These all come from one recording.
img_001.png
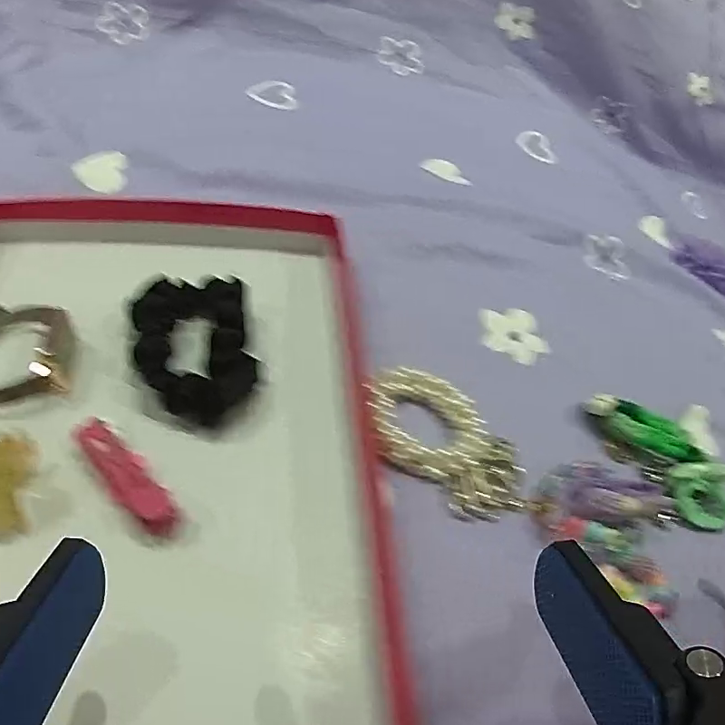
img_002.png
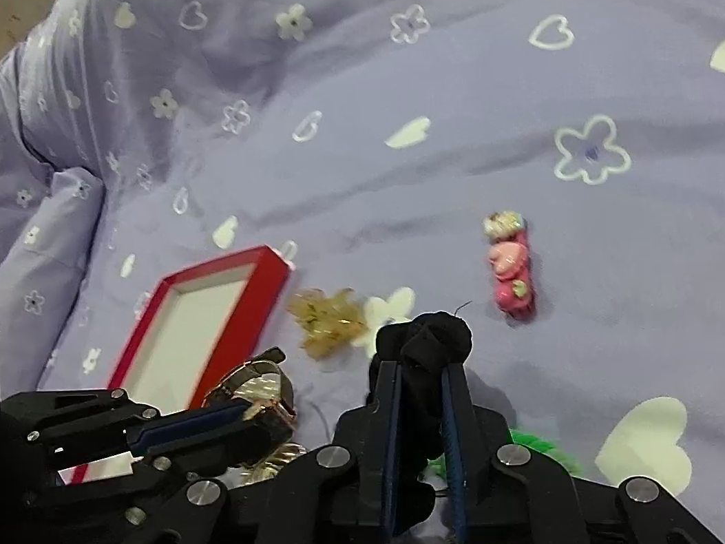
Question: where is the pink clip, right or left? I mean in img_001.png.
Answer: Left

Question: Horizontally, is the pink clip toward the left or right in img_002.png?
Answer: Right

